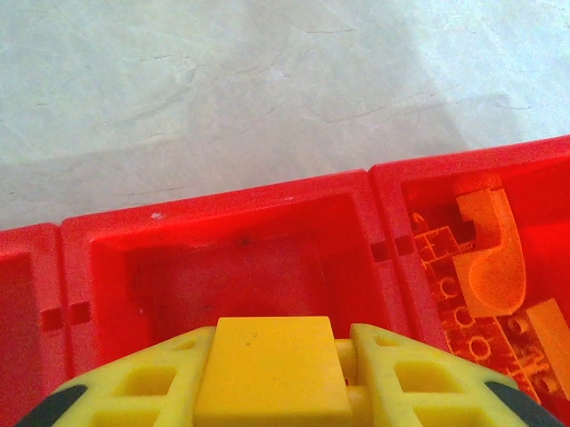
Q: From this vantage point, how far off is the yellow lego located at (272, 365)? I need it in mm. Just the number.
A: 74
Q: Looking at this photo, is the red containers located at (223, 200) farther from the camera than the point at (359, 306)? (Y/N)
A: N.
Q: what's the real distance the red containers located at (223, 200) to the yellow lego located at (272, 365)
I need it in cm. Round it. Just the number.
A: 7
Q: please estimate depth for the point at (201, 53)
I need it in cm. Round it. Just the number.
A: 23
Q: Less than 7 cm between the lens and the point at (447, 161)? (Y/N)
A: N.
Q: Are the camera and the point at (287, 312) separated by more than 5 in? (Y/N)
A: Y.
